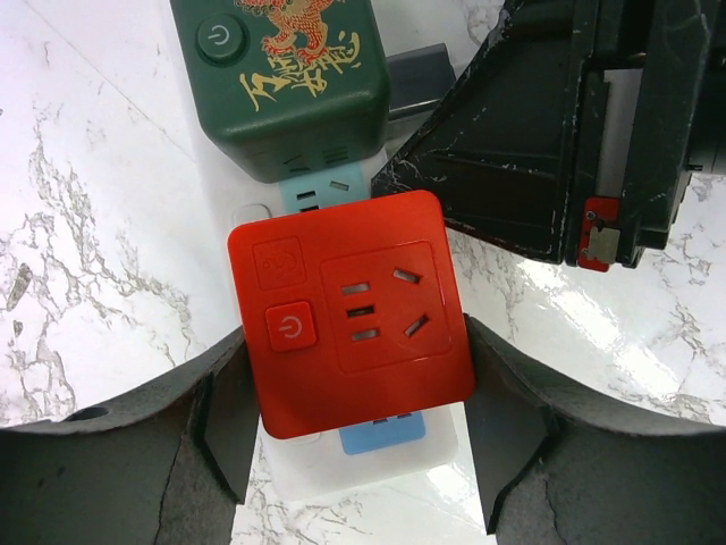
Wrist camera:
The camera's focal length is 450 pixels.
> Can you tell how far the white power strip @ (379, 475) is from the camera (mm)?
It's about 212 mm away.
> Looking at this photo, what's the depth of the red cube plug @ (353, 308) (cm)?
The red cube plug @ (353, 308) sits about 11.8 cm away.
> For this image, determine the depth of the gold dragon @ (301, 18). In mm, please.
Approximately 124 mm.
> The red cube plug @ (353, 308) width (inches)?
About 2.3 in across.
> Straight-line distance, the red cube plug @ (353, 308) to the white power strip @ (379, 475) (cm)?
Estimated: 12.8 cm.
